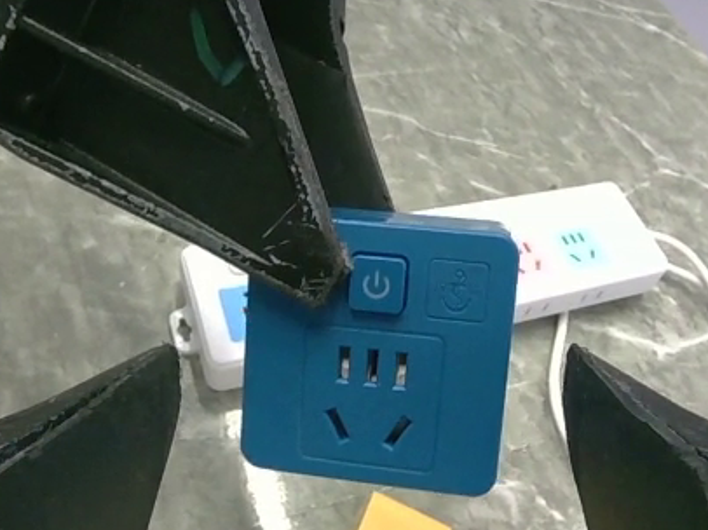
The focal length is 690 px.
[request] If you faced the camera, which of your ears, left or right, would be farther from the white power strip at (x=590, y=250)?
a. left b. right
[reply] b
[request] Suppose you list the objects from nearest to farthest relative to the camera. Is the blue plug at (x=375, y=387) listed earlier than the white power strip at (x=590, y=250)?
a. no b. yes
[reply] b
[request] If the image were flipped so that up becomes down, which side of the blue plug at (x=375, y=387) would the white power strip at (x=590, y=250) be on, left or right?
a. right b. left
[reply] a
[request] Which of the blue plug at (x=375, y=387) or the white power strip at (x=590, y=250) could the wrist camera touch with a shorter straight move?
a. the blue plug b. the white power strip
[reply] a
